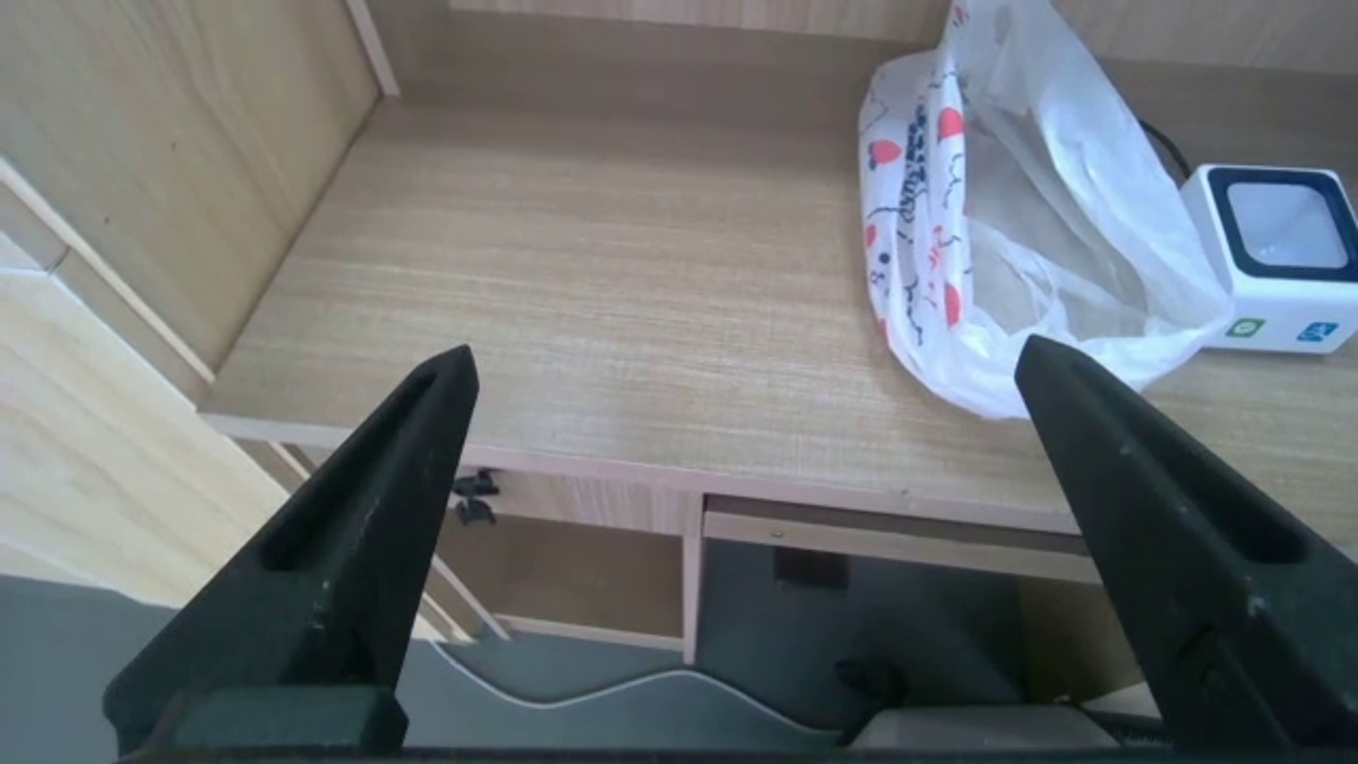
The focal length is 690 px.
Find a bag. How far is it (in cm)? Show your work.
Position in the image: (998, 234)
Opposite edges: (867, 278), (1151, 144)
Size in the image = √((1151 - 867)² + (278 - 144)²) = 314 px
True size ≈ 20.5 cm
Depth = focal length × true size / size in the image = 690 × 20.5 / 314 = 45.0 cm
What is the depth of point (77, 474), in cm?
56.0
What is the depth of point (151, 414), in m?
0.451
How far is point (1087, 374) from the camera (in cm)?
11.1
